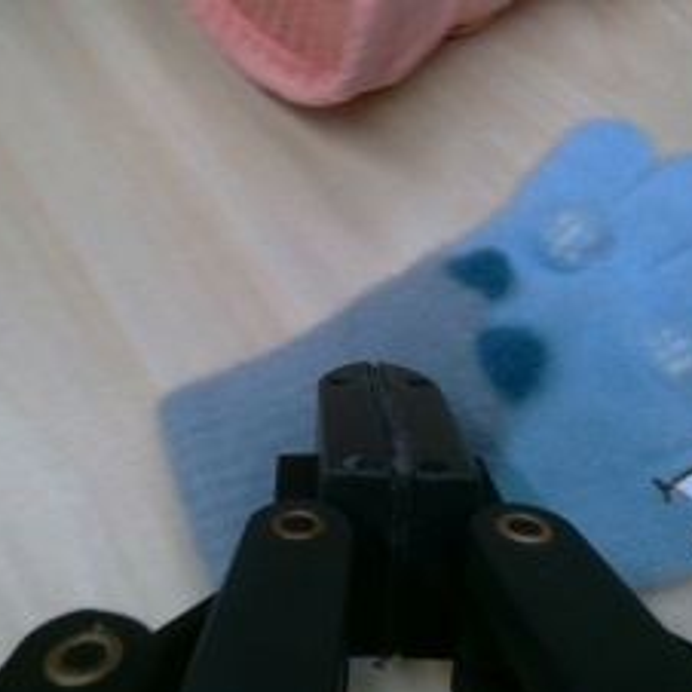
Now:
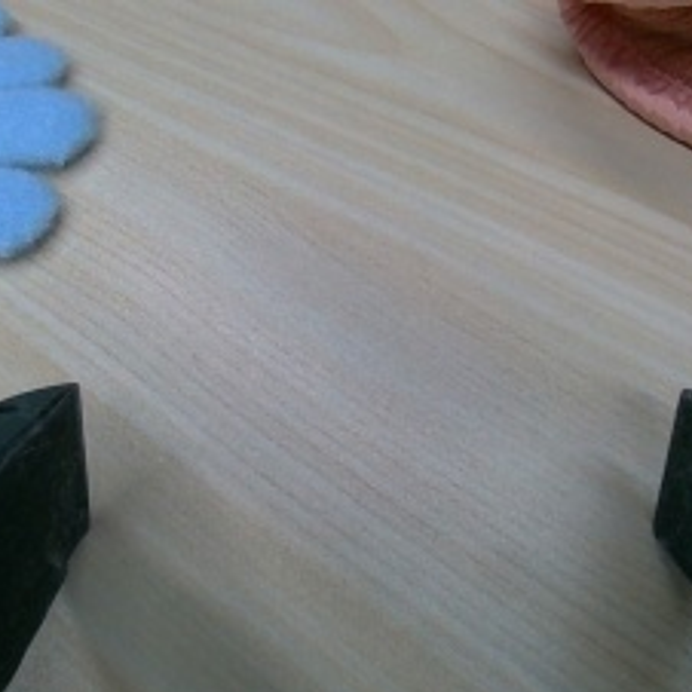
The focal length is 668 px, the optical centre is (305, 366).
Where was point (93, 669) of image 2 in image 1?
out of view
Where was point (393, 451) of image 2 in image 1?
out of view
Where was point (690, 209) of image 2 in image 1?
out of view
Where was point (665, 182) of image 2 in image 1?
out of view
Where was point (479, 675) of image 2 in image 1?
out of view
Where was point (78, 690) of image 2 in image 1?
out of view
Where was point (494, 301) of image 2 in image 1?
out of view
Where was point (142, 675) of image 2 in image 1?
out of view
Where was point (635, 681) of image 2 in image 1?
out of view
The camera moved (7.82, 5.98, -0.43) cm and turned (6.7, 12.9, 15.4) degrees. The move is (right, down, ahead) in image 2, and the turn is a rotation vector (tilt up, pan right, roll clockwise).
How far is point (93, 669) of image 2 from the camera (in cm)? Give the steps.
In image 1: out of view, so can't triangulate
Estimated depth ≈ 9.2 cm
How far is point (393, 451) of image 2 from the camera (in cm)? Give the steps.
In image 1: out of view, so can't triangulate
Estimated depth ≈ 10.6 cm
